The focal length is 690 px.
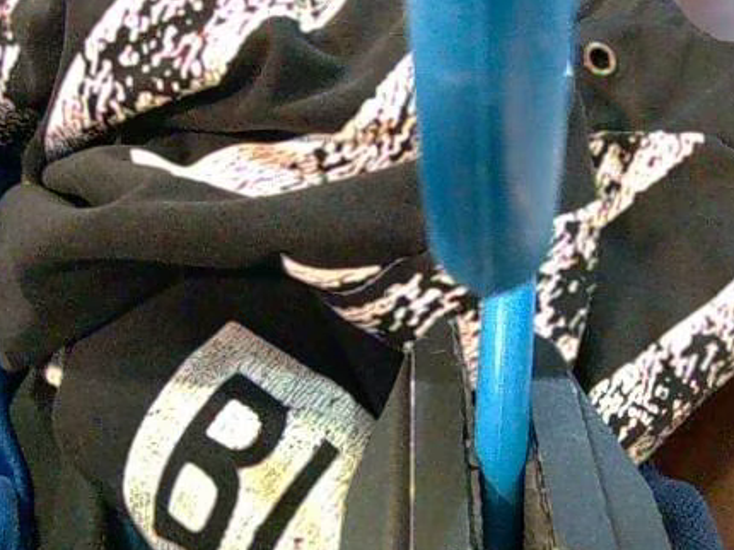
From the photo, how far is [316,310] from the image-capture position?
13.8 centimetres

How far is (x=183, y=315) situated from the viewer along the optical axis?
5.64 inches

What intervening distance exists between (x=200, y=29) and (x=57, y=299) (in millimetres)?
65

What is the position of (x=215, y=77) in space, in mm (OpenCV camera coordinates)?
(-33, -43, 153)

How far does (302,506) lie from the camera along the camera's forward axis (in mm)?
122

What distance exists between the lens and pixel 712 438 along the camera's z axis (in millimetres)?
171

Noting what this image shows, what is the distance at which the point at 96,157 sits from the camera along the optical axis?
0.519 feet

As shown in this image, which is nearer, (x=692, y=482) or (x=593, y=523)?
(x=593, y=523)

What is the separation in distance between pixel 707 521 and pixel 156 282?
12.1 centimetres

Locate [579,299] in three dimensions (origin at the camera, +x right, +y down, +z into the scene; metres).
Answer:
(0.046, 0.005, 0.146)

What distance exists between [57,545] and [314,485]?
6.8cm

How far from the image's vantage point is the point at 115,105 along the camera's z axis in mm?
165

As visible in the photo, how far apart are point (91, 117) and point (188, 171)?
1.41 inches

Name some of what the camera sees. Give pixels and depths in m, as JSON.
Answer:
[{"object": "blue rod", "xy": [497, 378], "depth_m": 0.072}]

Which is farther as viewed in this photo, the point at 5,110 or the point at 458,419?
the point at 5,110

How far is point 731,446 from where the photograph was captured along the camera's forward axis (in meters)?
0.168

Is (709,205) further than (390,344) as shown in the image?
Yes

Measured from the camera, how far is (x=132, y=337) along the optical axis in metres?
0.146
